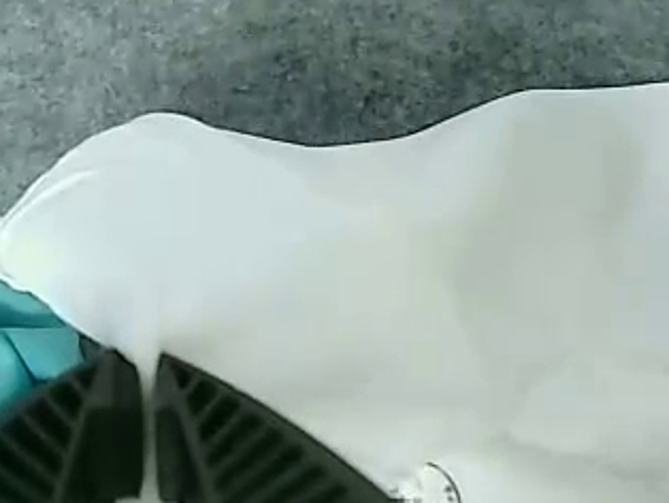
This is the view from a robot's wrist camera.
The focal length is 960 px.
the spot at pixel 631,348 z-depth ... 0.261 meters
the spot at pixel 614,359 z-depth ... 0.259 meters
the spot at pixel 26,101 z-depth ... 0.296 meters
